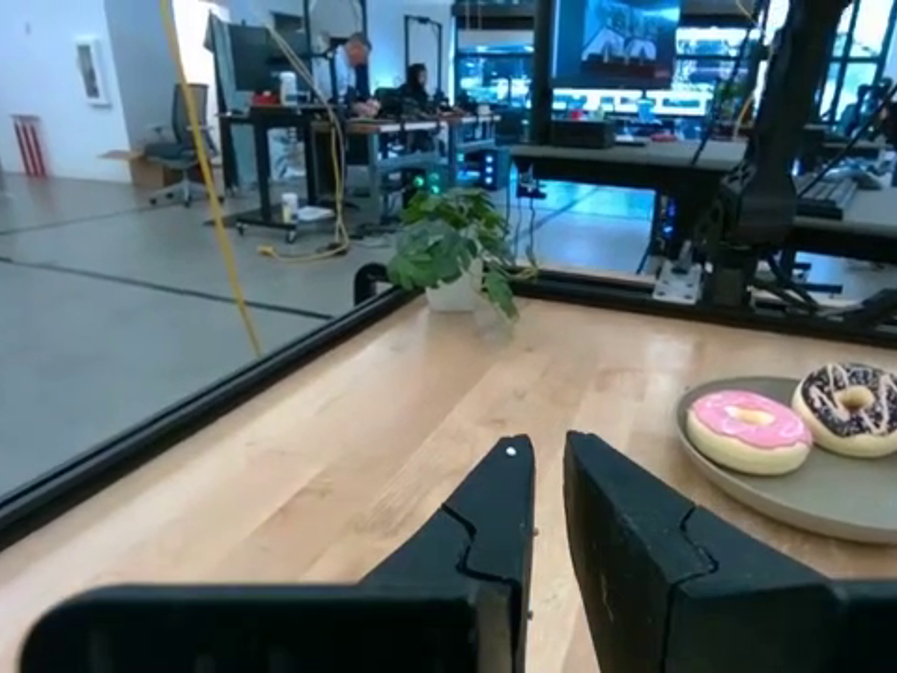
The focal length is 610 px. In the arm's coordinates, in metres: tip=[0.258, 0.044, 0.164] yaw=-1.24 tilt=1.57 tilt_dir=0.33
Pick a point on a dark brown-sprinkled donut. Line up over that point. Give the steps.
Dark brown-sprinkled donut: at (854, 399)
Going straight down, the gripper lands: below the picture
Offset right in the picture ~ 0.263 m
Offset up in the picture ~ 0.302 m
Picture right, in the arm's axes = (cos(yaw), sin(yaw)) = (cos(-1.24), sin(-1.24)) = (0.325, -0.946)
Picture up, in the arm's axes = (-sin(yaw), cos(yaw)) = (0.946, 0.325)
Move = offset right * picture right + offset up * picture up = 0.263 * (0.325, -0.946) + 0.302 * (0.946, 0.325) = (0.371, -0.151) m
New position = tip + move = (0.258, 0.044) + (0.371, -0.151) = (0.629, -0.107) m
Distance to move = sqrt(0.371**2 + (-0.151)**2) = 0.401 m
Lined up before moving (within 0.02 m)? 0.401 >= 0.02, so no
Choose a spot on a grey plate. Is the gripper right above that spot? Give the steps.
Grey plate: at (894, 500)
Going straight down, the gripper lands: below the picture
Offset right in the picture ~ 0.262 m
Offset up in the picture ~ 0.234 m
Picture right, in the arm's axes = (cos(yaw), sin(yaw)) = (cos(-1.24), sin(-1.24)) = (0.325, -0.946)
Picture up, in the arm's axes = (-sin(yaw), cos(yaw)) = (0.946, 0.325)
Move = offset right * picture right + offset up * picture up = 0.262 * (0.325, -0.946) + 0.234 * (0.946, 0.325) = (0.307, -0.172) m
New position = tip + move = (0.258, 0.044) + (0.307, -0.172) = (0.565, -0.128) m
Distance to move = sqrt(0.307**2 + (-0.172)**2) = 0.352 m
Lined up (within 0.02 m)? 0.352 >= 0.02, so no
